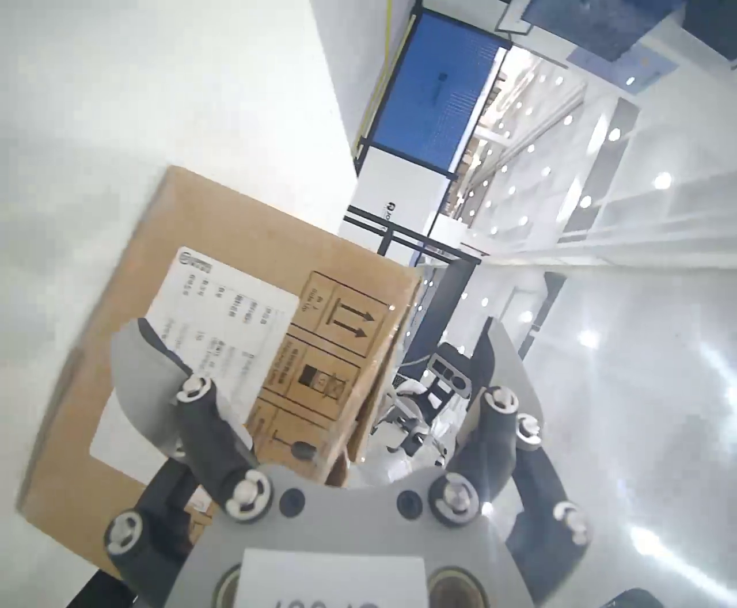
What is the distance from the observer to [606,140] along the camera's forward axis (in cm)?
345.2

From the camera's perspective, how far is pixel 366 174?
3002mm

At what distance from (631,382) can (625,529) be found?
176.3 cm

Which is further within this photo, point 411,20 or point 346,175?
point 411,20

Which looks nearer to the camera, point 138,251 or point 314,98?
point 138,251

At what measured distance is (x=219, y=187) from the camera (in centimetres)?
16.3

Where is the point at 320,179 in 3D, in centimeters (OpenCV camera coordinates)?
(-5.2, -21.3, 45.3)

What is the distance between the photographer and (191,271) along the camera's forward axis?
6.32 inches

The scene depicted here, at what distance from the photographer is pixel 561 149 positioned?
4070 millimetres

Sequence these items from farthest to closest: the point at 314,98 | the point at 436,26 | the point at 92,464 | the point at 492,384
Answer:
the point at 436,26, the point at 314,98, the point at 92,464, the point at 492,384

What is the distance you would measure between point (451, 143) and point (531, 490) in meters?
3.512

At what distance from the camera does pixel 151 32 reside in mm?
114

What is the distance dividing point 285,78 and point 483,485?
311 mm

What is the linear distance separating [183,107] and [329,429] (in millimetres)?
205

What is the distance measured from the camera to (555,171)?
413.8 cm

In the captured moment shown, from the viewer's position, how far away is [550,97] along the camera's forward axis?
372.4 centimetres

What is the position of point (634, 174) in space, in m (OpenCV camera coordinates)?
(3.593, -1.711, 3.210)

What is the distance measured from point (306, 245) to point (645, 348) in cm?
460.2

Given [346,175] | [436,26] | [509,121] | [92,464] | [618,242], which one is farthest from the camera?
[509,121]

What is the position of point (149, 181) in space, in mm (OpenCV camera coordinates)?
(-115, -73, 151)

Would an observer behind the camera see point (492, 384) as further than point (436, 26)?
No

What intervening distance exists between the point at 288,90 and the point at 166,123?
147 mm

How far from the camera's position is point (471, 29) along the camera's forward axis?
9.050ft
